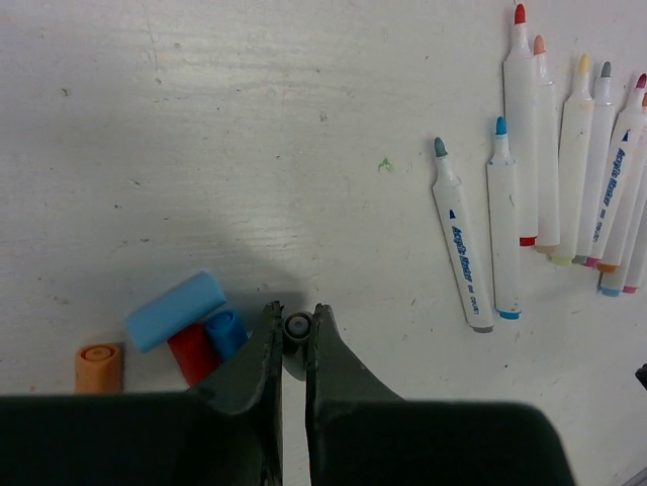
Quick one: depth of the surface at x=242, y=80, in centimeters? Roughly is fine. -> Roughly 12 centimeters.
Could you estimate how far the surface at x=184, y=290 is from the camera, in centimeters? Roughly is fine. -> The surface at x=184, y=290 sits about 13 centimeters away.
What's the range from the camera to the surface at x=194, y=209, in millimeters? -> That's 125 millimeters.
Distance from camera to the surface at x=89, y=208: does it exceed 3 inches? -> yes
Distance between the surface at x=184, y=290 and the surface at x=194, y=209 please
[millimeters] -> It comes to 26 millimeters.
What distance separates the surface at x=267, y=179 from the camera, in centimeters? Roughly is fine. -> The depth is 13 centimeters.
